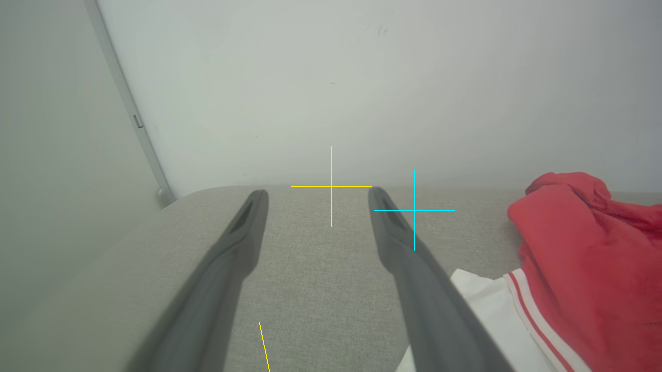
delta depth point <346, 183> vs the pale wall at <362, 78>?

0.120 metres

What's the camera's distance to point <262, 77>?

0.592 metres

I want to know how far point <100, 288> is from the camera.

0.290 metres

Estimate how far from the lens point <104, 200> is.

0.617 metres

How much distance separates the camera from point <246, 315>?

0.234 metres

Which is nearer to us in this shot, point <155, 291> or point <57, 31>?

point <155, 291>

